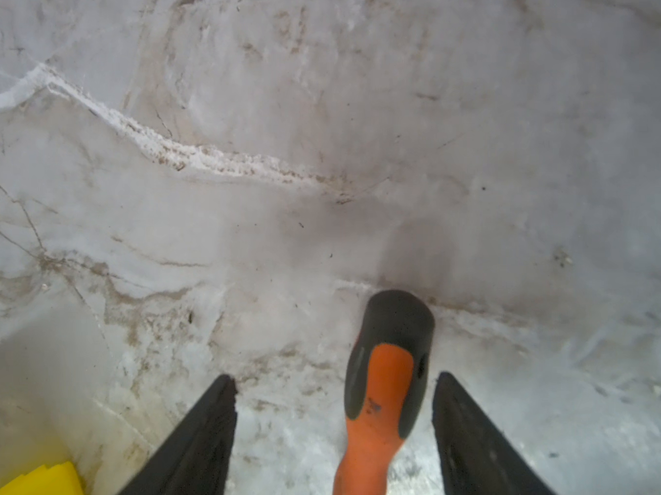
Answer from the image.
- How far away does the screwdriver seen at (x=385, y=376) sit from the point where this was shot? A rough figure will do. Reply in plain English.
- Around 10 cm.
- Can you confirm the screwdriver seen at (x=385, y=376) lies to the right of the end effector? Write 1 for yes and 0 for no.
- 1
